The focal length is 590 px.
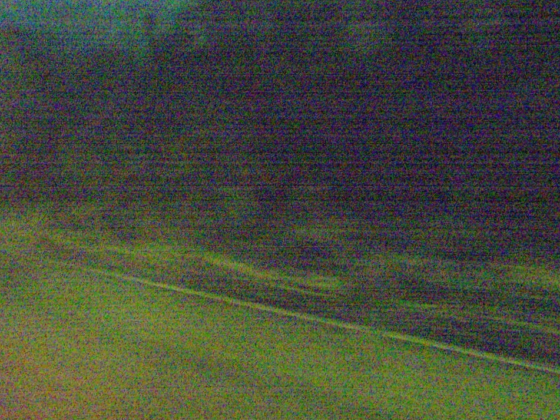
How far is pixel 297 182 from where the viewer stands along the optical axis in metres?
12.8

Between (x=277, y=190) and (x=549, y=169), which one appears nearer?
(x=549, y=169)

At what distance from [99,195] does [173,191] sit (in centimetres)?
217

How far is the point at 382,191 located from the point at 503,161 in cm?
249

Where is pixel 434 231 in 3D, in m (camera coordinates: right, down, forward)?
(2.61, 0.34, 10.05)

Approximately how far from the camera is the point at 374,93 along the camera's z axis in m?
12.4

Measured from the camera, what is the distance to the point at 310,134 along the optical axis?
14625 millimetres

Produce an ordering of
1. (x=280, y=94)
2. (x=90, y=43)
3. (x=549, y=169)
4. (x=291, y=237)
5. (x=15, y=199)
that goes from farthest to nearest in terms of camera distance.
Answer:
(x=90, y=43)
(x=15, y=199)
(x=280, y=94)
(x=291, y=237)
(x=549, y=169)

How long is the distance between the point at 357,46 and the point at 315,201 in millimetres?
4992

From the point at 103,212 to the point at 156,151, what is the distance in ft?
8.63

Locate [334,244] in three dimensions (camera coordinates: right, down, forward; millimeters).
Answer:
(971, 584, 10571)

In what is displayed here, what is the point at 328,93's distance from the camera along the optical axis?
1341 centimetres

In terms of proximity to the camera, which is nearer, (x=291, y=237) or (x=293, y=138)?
(x=291, y=237)

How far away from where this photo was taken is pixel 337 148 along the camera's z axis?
12799mm

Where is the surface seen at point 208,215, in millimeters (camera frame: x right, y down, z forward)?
(-1699, 109, 13999)

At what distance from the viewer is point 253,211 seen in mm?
13283

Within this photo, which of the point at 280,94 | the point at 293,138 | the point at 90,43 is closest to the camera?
the point at 280,94

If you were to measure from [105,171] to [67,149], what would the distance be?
3.69 m

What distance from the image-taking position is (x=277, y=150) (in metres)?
13.7

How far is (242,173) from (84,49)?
46.1 ft

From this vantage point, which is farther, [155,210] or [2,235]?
[155,210]

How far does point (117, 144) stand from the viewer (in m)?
16.4

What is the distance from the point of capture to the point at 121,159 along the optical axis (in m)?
16.4
